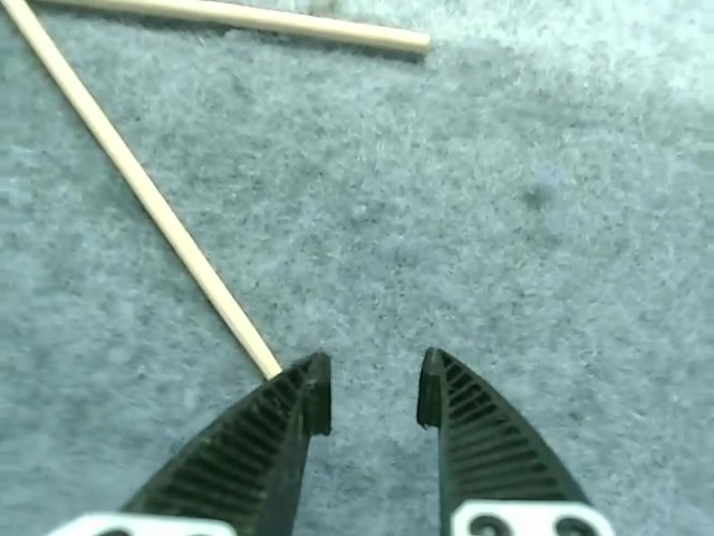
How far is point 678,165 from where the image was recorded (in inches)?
6.80

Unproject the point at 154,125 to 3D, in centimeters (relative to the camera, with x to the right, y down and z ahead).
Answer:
(-6.5, -4.4, 15.2)

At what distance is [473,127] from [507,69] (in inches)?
0.98

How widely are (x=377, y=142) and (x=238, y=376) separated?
83 millimetres

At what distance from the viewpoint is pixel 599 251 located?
163mm

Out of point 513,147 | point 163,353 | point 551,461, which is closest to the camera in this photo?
point 551,461

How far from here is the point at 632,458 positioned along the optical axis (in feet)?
0.502

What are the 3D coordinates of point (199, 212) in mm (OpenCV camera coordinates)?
(-51, -17, 150)

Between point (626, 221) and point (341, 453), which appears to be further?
point (626, 221)

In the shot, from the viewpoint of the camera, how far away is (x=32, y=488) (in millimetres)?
132

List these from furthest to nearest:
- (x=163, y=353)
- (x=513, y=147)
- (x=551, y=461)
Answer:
(x=513, y=147) > (x=163, y=353) > (x=551, y=461)

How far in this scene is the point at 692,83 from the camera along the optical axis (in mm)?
179

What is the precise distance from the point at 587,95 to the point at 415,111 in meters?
0.061

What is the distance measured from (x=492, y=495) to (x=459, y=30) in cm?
14.7

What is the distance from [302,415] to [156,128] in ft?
0.326

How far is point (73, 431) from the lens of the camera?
0.136 m

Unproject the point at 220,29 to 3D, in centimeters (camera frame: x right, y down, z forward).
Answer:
(-4.7, -7.6, 16.0)

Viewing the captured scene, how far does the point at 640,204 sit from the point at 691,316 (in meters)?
0.039

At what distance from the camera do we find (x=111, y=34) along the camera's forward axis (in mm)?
155

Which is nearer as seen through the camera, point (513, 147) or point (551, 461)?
point (551, 461)

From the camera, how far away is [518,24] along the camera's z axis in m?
0.174

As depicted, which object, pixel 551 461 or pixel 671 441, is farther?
pixel 671 441

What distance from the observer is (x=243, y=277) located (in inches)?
5.83
